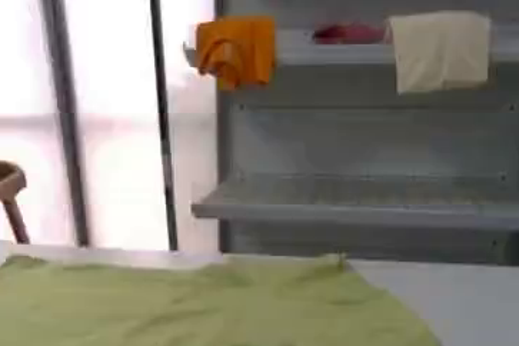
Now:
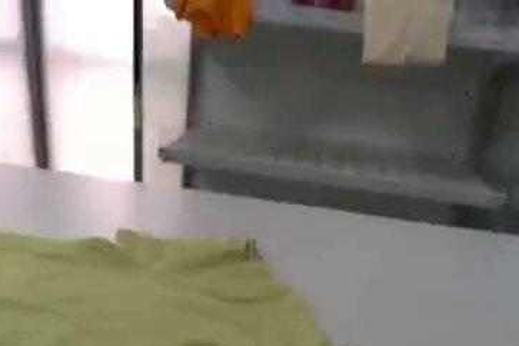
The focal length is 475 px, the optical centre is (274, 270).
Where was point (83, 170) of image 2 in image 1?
[122, 232]
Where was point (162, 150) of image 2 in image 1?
[196, 207]
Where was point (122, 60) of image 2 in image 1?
[150, 122]
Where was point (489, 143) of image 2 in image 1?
out of view
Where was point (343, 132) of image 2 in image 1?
[382, 166]
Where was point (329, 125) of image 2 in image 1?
[366, 160]
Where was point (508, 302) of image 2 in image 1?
out of view
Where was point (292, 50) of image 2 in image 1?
[320, 90]
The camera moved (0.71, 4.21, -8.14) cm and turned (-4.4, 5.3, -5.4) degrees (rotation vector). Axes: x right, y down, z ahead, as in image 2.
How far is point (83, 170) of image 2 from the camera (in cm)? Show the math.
Same point in image 1: (122, 232)
Lens distortion: small
Without the rotation = (122, 232) rotated by (4.4, -5.3, 5.4) degrees = (76, 176)
Parallax in x = 76 - 83 = -7 px, too small to triangulate
Estimated depth ~ 194.1 cm
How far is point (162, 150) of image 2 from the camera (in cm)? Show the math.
Same point in image 1: (196, 207)
Lens distortion: small
Without the rotation = (196, 207) rotated by (4.4, -5.3, 5.4) degrees = (157, 158)
Parallax in y = 158 - 150 = 8 px, too small to triangulate
Estimated depth ~ 125.4 cm
